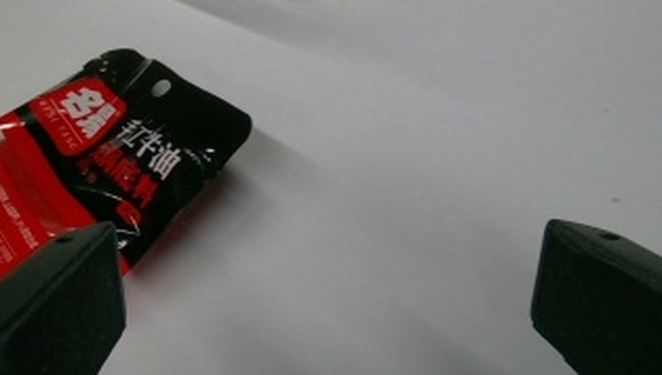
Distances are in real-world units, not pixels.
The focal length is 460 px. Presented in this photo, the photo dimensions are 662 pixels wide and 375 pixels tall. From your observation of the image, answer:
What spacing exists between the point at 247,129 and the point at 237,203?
1.06 inches

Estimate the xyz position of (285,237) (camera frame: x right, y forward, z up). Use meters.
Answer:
(-0.016, 0.154, -0.017)

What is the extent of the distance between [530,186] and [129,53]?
16.5 centimetres

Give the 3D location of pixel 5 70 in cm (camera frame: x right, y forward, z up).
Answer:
(-17.0, 22.5, 6.2)

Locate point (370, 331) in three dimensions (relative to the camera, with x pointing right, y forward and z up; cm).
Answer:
(1.1, 13.4, -4.2)

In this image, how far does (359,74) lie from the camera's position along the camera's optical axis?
19.1 centimetres

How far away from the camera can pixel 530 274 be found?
139mm

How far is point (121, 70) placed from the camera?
18.4 centimetres

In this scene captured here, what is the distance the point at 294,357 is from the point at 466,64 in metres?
0.13

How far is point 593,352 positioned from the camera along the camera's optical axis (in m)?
0.08

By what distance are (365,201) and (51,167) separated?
11.3 cm

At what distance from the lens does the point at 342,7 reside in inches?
8.48

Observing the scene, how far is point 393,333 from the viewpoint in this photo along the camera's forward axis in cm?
13.3

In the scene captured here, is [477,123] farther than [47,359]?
Yes

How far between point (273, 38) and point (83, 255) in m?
0.16

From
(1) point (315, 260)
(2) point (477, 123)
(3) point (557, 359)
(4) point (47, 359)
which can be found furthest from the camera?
(2) point (477, 123)

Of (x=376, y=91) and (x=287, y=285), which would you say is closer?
(x=287, y=285)

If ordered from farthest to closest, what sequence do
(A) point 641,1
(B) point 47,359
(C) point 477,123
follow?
(A) point 641,1, (C) point 477,123, (B) point 47,359

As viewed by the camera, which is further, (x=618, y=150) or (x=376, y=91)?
(x=376, y=91)

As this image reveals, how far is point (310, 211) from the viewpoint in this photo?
0.16 metres

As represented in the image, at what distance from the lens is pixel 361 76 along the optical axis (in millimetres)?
190

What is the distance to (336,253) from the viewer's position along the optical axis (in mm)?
149
